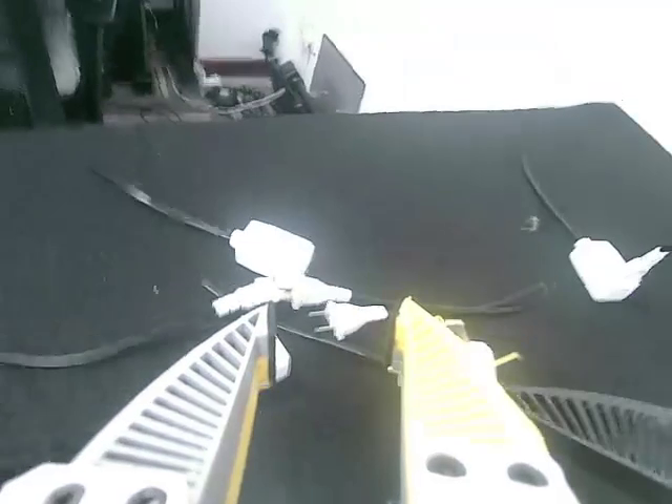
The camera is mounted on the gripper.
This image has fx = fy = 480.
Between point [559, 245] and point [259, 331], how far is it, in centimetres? My estimate is 36.5 cm.
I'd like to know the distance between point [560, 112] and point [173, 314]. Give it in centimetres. Around 50.3 cm.
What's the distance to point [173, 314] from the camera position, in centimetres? Point [173, 314] sits about 28.8 cm away.
